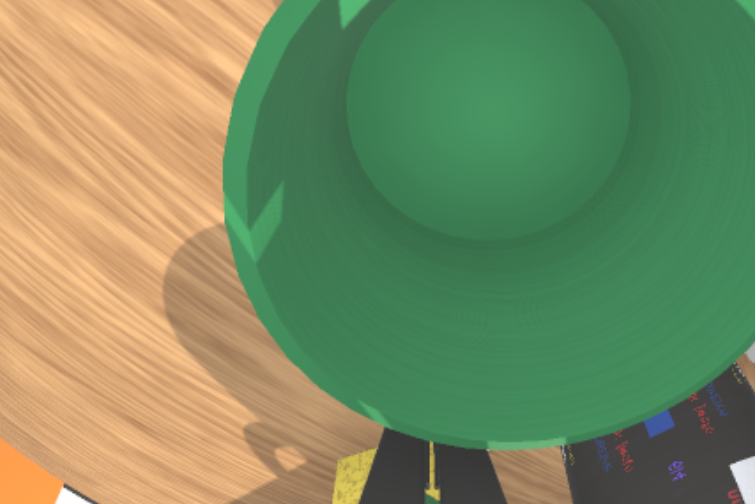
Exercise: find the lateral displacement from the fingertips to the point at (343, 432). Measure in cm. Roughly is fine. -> left: 4 cm
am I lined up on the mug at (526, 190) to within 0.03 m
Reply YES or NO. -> NO
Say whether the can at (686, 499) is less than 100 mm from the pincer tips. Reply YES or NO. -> YES
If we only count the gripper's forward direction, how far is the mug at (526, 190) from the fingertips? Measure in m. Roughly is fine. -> 0.04 m
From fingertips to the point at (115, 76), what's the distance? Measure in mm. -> 137 mm
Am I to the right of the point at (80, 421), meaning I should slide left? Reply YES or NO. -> YES
